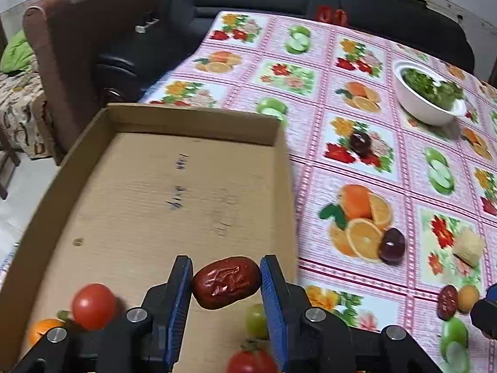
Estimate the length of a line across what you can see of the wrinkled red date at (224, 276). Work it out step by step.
Real size: about 2.0 cm
Edge pixels: (217, 260), (235, 302)
Apparent size = sqrt((235 - 217)^2 + (302 - 260)^2) = 46 px
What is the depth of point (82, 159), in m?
0.26
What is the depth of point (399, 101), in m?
0.37
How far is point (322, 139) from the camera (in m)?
0.32
